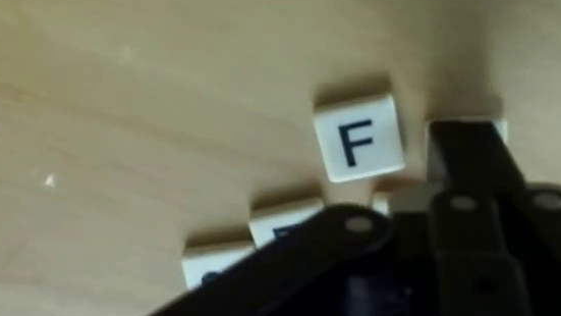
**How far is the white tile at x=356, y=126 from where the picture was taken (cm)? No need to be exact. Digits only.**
17

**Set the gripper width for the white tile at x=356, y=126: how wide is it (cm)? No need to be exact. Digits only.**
2

